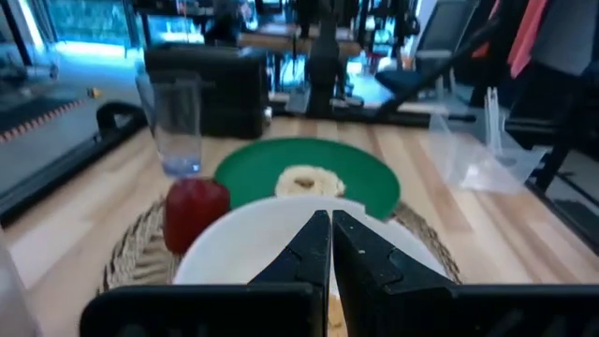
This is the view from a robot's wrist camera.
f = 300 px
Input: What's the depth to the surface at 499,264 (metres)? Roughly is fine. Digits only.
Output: 0.36
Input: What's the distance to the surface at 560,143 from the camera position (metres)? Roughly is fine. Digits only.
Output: 0.72
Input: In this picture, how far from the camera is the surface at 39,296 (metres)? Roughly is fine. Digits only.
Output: 0.28
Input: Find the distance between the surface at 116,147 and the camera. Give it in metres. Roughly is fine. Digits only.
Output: 0.55
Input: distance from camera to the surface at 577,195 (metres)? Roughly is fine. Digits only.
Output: 2.18
